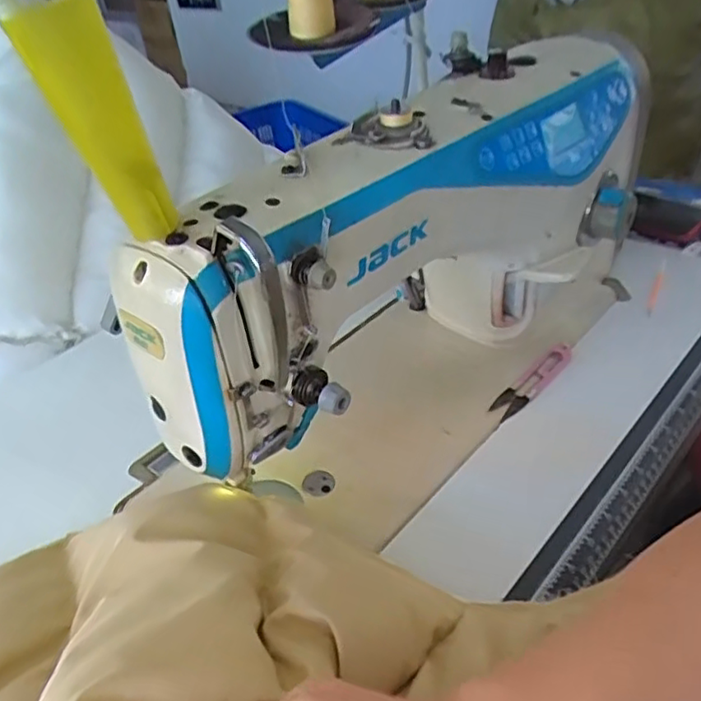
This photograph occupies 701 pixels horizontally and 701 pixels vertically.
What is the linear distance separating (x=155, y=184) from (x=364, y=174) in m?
0.137

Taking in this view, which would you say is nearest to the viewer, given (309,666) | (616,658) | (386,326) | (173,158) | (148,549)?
(616,658)

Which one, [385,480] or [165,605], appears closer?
[165,605]

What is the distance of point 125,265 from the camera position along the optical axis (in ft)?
1.142

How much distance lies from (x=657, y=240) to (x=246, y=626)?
23.24 inches

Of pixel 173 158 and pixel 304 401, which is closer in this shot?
pixel 304 401

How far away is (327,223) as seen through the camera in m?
0.351

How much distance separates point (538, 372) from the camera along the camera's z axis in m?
0.556

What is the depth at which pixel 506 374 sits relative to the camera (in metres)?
0.558

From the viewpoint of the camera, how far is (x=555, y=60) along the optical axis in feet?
1.696

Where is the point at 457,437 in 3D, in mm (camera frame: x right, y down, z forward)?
(84, 68, 512)

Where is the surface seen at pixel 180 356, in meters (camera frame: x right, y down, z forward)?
(-0.089, 0.003, 0.341)

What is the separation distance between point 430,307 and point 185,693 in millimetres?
440

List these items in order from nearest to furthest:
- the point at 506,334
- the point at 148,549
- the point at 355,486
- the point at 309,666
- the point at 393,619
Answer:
the point at 309,666
the point at 393,619
the point at 148,549
the point at 355,486
the point at 506,334

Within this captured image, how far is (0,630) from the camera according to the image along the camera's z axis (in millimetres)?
355

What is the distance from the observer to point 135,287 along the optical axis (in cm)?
34.0

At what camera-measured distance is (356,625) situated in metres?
0.322

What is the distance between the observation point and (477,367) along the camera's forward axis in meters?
0.580

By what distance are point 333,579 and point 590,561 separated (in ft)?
0.606

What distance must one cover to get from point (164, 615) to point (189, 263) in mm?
168

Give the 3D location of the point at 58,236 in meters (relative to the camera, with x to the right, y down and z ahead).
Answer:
(-0.306, -0.119, 0.686)

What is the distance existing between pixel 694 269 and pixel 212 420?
51.2 centimetres

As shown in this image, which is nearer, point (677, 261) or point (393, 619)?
point (393, 619)
